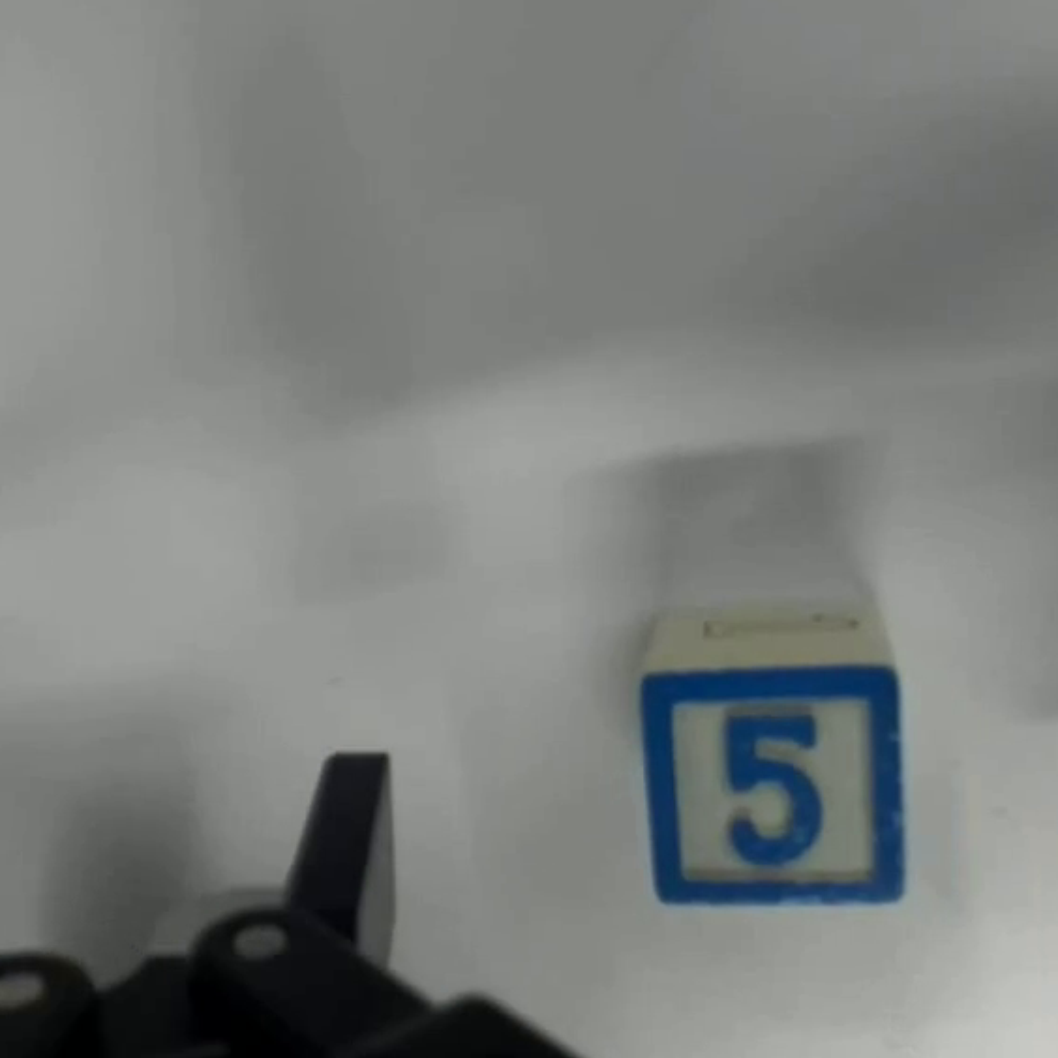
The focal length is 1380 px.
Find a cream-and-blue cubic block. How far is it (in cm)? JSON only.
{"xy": [771, 681], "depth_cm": 15.8}
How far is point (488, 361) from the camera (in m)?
0.185
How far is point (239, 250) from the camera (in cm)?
18.8
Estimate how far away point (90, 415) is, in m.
0.199
